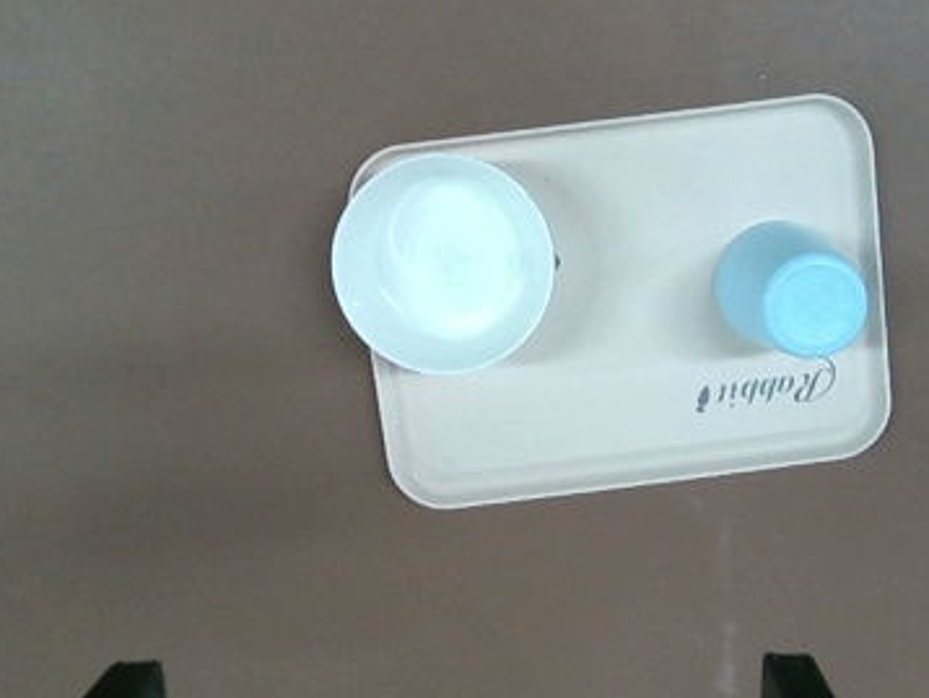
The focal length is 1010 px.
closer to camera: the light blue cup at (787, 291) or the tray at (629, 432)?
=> The light blue cup is nearer.
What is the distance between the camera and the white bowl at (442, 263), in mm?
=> Depth: 577 millimetres.
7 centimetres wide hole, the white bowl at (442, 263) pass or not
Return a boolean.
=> false
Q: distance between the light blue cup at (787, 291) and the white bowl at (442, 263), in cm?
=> Close to 19.3 centimetres.
